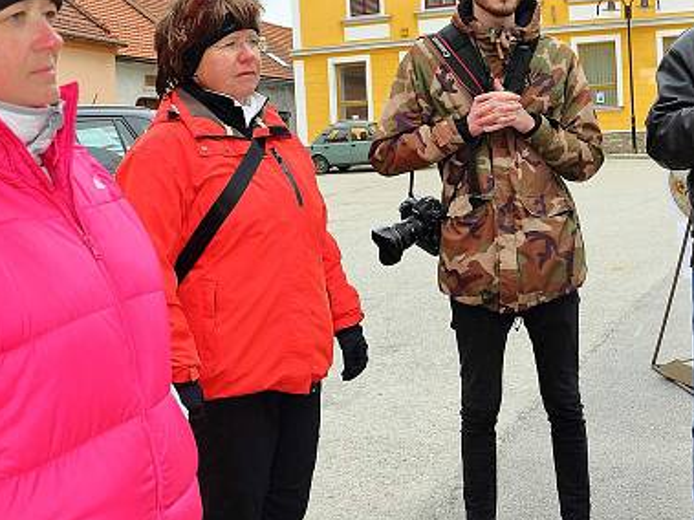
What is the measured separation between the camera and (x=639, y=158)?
31993 millimetres

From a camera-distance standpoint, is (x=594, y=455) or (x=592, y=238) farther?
(x=592, y=238)

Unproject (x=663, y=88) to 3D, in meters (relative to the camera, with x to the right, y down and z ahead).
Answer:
(1.14, -0.62, 3.43)

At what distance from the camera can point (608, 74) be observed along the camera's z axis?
36.6 m

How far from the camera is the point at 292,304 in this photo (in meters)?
2.89

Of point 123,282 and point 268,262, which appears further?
point 268,262

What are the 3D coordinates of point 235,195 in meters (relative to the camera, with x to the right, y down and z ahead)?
(-0.31, -0.18, 2.81)

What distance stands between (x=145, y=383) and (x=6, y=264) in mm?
346

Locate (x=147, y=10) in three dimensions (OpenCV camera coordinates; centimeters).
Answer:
(-651, -829, 3370)

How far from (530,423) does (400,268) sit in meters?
6.01

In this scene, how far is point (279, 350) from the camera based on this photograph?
112 inches

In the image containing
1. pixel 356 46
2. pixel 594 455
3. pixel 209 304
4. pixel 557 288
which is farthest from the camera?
pixel 356 46

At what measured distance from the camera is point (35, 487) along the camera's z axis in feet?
5.46

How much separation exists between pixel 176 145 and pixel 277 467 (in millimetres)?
1000

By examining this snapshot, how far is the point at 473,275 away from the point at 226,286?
0.95 meters

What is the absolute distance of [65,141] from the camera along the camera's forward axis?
1882mm

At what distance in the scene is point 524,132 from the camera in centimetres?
329

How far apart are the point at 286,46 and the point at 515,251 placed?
148 feet

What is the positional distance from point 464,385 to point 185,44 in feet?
5.05

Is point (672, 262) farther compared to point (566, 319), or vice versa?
point (672, 262)

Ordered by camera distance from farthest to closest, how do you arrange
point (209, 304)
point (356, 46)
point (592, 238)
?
point (356, 46)
point (592, 238)
point (209, 304)

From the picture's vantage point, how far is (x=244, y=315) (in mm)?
2826

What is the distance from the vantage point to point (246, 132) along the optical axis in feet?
9.58
